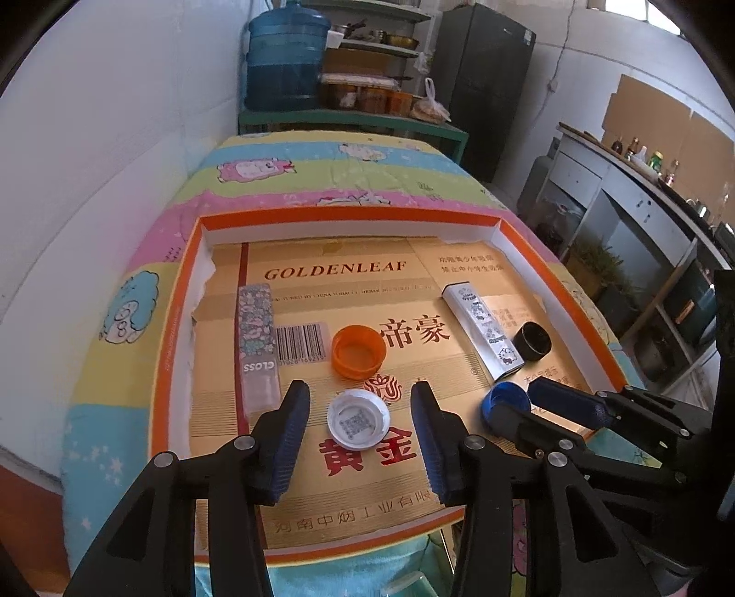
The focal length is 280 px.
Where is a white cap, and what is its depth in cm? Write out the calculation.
Location: (358, 423)
Opposite edges: (326, 419), (390, 419)
Size in pixels = 390 − 326 = 64 px
Actual size ≈ 3.1 cm
Depth = focal length × actual size ÷ size in pixels = 280 × 3.1 ÷ 64 = 13.6 cm
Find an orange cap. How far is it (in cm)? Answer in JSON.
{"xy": [357, 351], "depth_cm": 16.5}
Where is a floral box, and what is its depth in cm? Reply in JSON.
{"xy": [256, 339], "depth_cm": 14.0}
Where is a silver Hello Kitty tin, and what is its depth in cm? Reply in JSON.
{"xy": [482, 333], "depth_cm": 17.8}
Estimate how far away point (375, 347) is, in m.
0.162
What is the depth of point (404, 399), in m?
0.153
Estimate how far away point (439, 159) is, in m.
0.518
